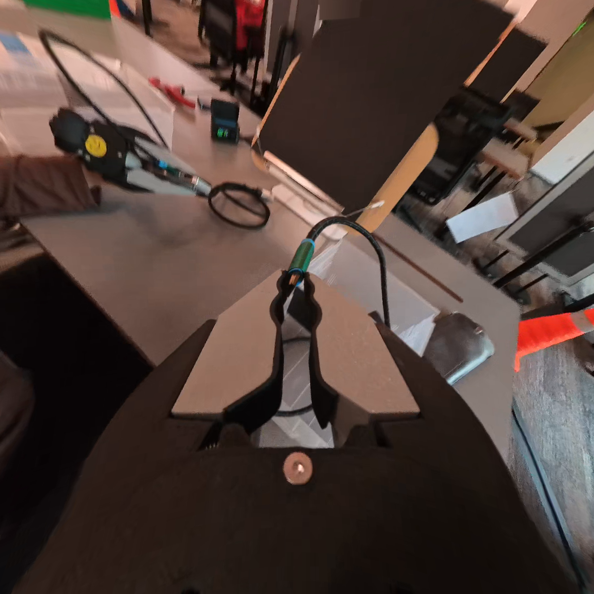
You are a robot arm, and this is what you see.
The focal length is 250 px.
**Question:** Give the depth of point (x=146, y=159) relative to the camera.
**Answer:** ~40.2 cm

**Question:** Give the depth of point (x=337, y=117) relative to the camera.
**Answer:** ~49.1 cm

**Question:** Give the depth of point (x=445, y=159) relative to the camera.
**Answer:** ~165.9 cm

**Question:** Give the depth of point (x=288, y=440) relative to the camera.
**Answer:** ~33.5 cm

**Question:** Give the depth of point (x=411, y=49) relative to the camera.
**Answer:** ~46.1 cm

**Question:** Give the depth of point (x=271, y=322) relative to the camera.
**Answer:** ~9.5 cm

